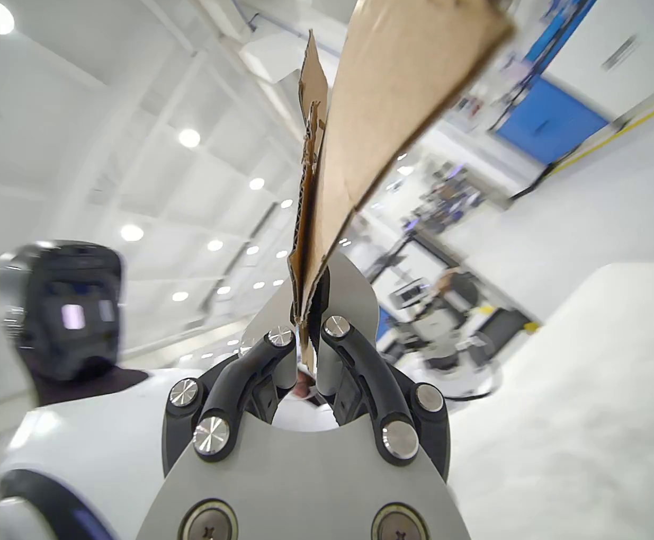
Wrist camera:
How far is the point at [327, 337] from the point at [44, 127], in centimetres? Roughly 369.4cm
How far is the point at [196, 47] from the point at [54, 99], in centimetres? Roughly 162.1cm
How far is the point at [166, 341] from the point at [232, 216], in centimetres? Roughly 304.7cm
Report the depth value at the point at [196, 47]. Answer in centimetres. Roughly 277.5cm
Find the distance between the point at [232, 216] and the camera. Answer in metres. Roughly 5.025m
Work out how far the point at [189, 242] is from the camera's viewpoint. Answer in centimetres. Roughly 453.8cm
